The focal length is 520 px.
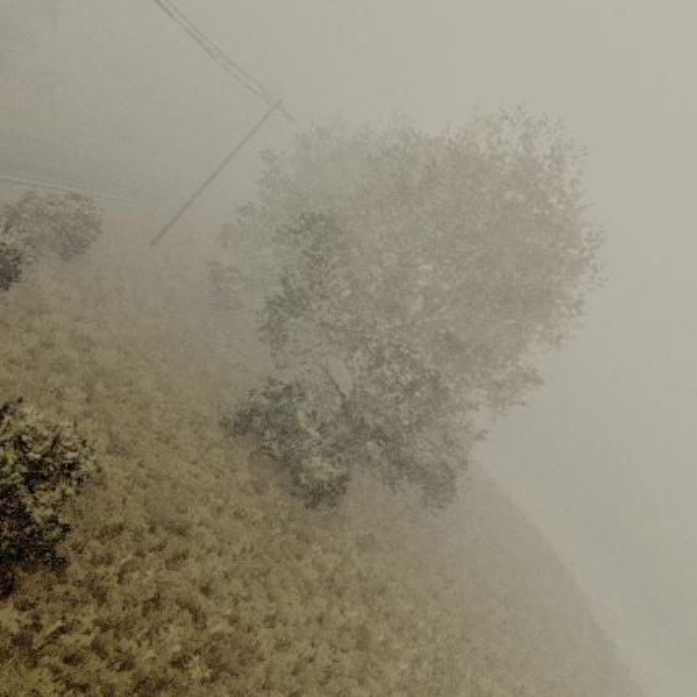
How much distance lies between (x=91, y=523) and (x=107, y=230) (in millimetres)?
22332

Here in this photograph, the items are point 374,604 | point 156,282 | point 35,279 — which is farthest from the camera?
point 156,282

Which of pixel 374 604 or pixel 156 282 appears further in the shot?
pixel 156 282

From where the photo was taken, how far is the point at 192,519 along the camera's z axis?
46.8ft

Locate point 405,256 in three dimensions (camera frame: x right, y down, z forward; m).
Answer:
(2.23, -3.48, 19.68)

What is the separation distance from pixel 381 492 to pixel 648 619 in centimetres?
2620

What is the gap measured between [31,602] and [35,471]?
2.27 meters

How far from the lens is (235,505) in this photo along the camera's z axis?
16092mm

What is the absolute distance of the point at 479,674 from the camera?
15726 mm

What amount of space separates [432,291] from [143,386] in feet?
35.3

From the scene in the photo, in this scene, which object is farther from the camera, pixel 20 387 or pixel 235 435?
pixel 235 435

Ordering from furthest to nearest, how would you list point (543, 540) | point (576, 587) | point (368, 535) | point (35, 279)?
1. point (543, 540)
2. point (576, 587)
3. point (35, 279)
4. point (368, 535)

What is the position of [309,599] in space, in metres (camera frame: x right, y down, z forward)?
(-1.01, 6.82, 14.45)

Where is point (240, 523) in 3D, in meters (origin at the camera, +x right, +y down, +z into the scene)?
(-2.95, 4.88, 14.95)

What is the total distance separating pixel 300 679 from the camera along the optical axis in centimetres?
1196

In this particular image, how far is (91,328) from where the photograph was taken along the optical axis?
65.2ft

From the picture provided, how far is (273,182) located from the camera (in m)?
30.8

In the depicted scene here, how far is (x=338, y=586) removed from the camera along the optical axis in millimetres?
15722

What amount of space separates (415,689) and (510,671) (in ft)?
19.9

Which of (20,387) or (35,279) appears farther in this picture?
(35,279)
